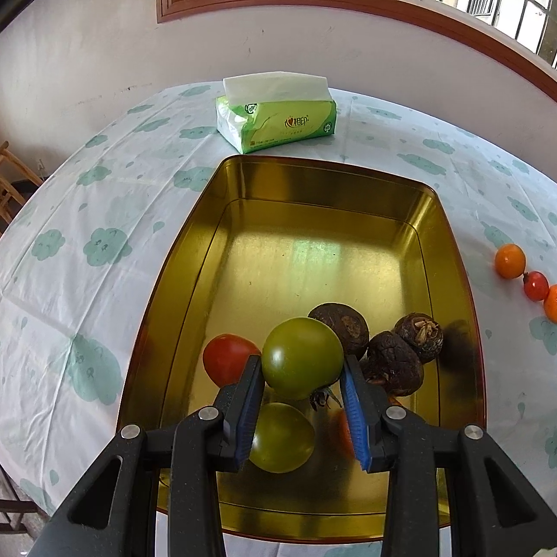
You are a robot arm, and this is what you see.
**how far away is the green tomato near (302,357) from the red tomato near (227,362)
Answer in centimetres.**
It comes to 4.9 cm.

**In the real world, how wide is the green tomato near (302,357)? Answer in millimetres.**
Around 35 mm, I'd say.

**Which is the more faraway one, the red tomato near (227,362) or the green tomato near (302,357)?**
That would be the red tomato.

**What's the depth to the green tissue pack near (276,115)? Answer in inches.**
About 9.9 in.

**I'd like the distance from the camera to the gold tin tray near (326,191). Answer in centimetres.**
The camera is 21.5 cm from the gold tin tray near (326,191).

